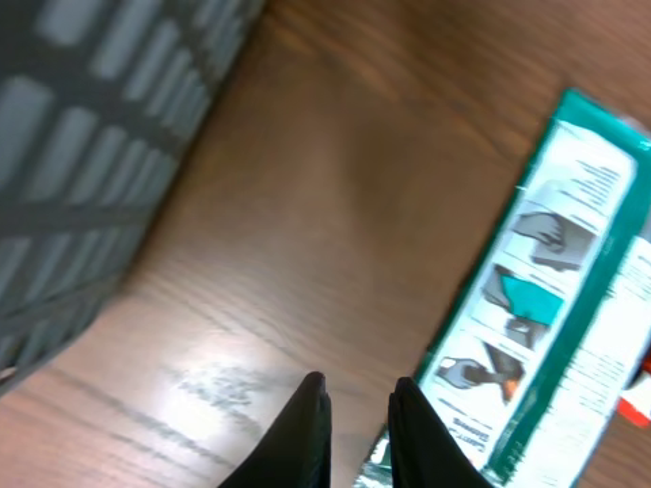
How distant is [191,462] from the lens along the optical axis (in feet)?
0.94

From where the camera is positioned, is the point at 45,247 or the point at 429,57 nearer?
the point at 45,247

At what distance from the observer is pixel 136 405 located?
0.938 feet

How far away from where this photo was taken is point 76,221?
0.518 ft

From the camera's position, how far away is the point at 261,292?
0.29 m

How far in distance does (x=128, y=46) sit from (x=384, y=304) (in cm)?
21.0

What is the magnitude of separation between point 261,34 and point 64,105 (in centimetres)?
19.8

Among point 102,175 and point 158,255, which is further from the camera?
point 158,255

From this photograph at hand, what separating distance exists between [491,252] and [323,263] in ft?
0.36

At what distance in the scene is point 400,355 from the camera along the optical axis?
290mm

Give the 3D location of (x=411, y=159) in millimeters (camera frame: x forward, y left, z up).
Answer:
(287, -57, 56)

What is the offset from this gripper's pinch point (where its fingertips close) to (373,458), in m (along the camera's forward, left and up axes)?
(0.196, -0.025, -0.110)

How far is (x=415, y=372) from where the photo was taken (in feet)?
0.95

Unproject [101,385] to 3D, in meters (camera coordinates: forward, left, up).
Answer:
(0.285, 0.138, -0.088)

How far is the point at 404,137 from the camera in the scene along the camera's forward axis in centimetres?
28.7

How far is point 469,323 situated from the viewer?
275 millimetres

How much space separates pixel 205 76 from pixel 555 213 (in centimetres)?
22.4

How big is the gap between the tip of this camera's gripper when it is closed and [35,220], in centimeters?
10.3

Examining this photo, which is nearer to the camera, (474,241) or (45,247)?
(45,247)

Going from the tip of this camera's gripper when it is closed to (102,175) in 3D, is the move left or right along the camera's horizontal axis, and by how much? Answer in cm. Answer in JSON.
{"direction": "left", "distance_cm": 8.4}

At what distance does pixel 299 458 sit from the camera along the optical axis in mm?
62

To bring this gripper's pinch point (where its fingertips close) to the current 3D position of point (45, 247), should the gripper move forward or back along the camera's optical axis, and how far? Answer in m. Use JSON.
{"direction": "forward", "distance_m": 0.050}

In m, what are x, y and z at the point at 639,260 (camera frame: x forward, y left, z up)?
(0.275, -0.210, -0.011)

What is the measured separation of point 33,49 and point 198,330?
0.710 ft

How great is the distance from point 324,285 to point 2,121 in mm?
211
